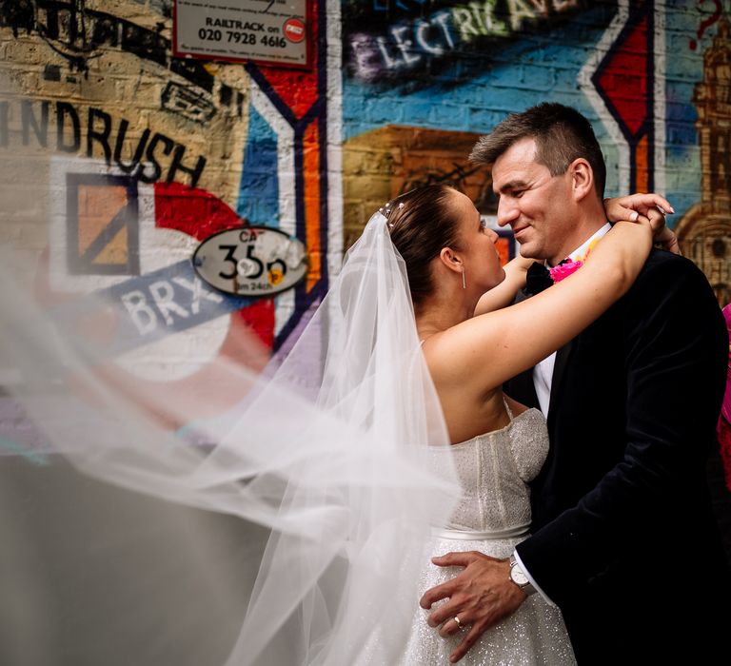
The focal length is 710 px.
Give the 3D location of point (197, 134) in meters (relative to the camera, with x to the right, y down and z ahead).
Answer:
(-0.77, -0.91, 3.23)

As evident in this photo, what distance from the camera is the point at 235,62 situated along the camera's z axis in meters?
3.27

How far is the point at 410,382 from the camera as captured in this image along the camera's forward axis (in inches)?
61.3

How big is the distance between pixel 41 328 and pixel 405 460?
5.03ft

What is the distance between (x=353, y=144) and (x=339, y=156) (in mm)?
95

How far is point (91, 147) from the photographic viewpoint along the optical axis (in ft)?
10.1

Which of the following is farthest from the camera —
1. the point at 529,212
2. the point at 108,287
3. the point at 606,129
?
the point at 606,129

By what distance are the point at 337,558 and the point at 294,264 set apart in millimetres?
1967

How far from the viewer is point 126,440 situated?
91.5 inches

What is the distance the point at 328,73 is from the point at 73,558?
240 centimetres

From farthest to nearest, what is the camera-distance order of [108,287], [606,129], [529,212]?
[606,129] → [108,287] → [529,212]

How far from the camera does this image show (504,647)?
1483mm

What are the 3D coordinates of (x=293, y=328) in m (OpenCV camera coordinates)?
(-0.34, -0.02, 3.36)

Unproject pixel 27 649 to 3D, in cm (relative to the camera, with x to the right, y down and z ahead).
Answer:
(-111, 104, 232)

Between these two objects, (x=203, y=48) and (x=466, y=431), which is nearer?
(x=466, y=431)

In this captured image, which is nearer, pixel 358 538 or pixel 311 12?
pixel 358 538

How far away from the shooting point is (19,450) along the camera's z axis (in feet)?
9.65

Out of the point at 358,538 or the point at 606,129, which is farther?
the point at 606,129

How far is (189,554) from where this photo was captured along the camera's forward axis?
8.55 feet

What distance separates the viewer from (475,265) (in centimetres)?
170

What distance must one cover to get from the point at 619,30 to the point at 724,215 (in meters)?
1.18

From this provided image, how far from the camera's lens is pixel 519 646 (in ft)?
4.88

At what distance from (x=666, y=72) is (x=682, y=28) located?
0.88ft
